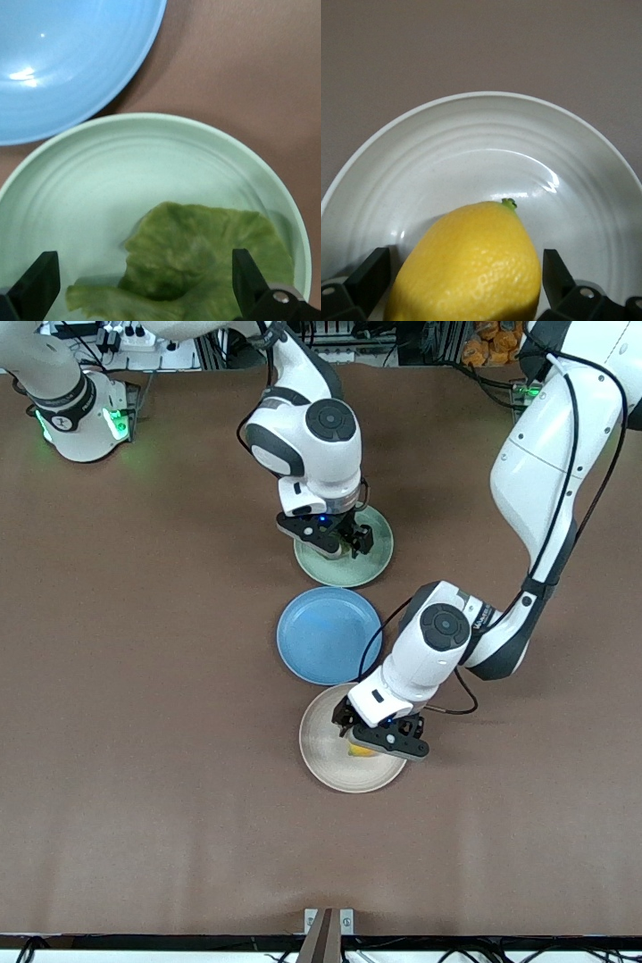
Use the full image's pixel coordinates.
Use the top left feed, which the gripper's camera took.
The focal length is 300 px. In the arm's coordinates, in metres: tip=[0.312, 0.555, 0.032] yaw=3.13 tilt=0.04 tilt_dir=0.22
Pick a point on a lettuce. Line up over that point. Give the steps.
Lettuce: pixel (186, 272)
Where the gripper would land: (149, 237)
Offset right in the picture ~ 0.023 m
Offset up in the picture ~ -0.025 m
Picture right, in the arm's axes = (cos(yaw), sin(yaw)) = (cos(3.13), sin(3.13)) = (-1.000, 0.012)
Picture up, in the arm's axes = (-sin(yaw), cos(yaw)) = (-0.012, -1.000)
Move = offset right * picture right + offset up * picture up = 0.023 * (-1.000, 0.012) + (-0.025) * (-0.012, -1.000) = (-0.023, 0.025) m
Goal = tip + move = (0.312, 0.555) + (-0.023, 0.025) = (0.289, 0.580) m
Length of the move = sqrt((-0.023)**2 + 0.025**2) = 0.034 m
Already lined up (within 0.02 m)? 0.034 >= 0.02, so no
